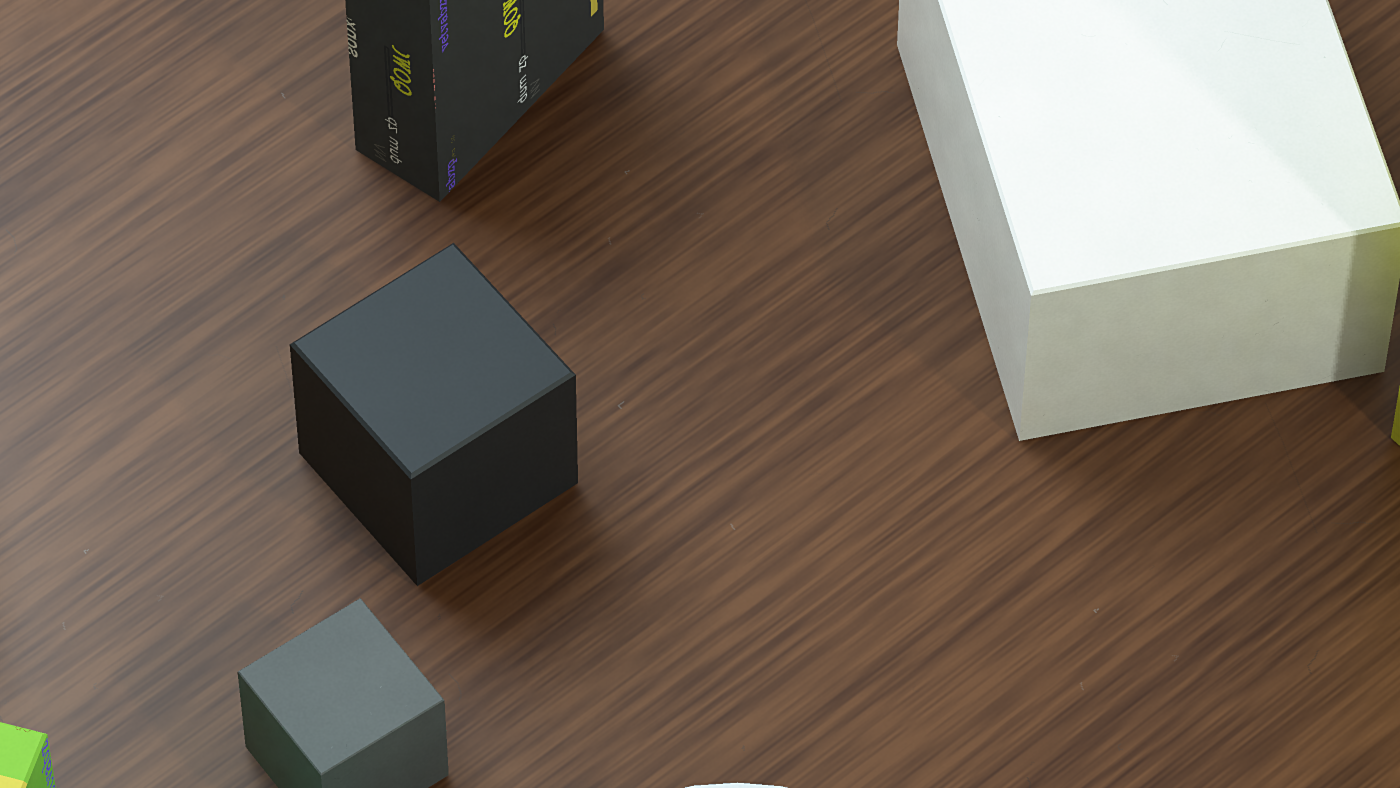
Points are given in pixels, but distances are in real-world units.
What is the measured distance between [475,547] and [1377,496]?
21.4 centimetres

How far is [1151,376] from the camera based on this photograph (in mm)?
1506

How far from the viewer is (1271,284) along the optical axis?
1485 mm

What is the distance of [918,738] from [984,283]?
12.0 centimetres

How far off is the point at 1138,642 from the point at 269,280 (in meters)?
0.231

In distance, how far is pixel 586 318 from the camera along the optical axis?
1537 mm

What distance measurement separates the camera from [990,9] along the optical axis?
1.512 meters

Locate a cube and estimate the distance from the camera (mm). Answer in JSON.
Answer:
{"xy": [344, 709], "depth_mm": 1435}

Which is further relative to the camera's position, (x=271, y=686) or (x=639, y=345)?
(x=639, y=345)

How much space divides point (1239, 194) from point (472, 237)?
0.194 meters

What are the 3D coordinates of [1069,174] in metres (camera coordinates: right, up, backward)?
(0.086, 0.051, -1.485)

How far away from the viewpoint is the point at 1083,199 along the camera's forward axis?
148.1 cm

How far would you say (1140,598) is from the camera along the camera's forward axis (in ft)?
4.897

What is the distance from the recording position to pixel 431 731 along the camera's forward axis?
1.444 m

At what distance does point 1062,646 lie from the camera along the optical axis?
4.872ft

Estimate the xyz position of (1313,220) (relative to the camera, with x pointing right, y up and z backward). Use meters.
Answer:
(0.142, 0.040, -1.478)
